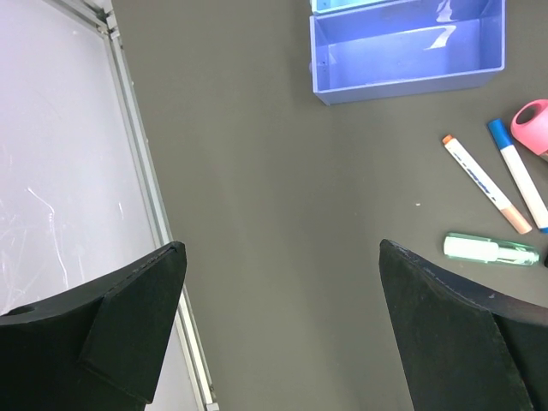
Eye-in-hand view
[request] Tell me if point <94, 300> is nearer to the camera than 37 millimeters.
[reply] No.
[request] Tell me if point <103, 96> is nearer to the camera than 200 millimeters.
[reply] No.
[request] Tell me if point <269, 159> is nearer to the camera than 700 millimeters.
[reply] Yes.
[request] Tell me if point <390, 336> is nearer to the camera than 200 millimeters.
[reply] No.
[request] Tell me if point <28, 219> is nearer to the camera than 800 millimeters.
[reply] Yes.
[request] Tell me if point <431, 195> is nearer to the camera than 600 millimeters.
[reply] Yes.
